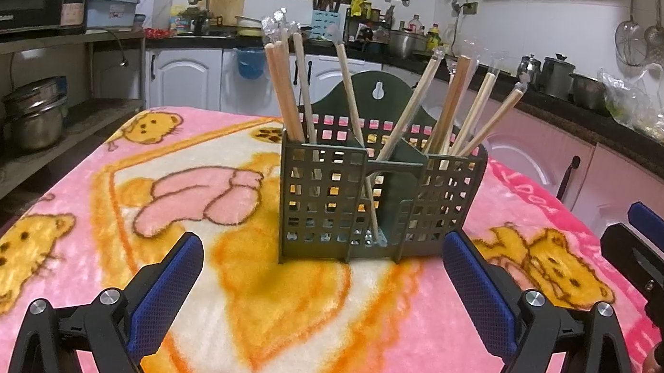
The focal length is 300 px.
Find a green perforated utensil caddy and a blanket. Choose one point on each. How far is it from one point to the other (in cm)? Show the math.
Green perforated utensil caddy: at (423, 194), depth: about 23.7 cm
Blanket: at (362, 360), depth: about 15.8 cm
Offset in the image plane: about 11.8 cm
Depth offset = 23.7 - 15.8 = 7.9 cm
Distance = sqrt(offset in the image plane^2 + depth offset^2) = sqrt(11.8^2 + 7.9^2) = 14.2 cm
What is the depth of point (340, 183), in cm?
22.4
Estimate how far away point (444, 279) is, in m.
0.237
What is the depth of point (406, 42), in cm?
145.6
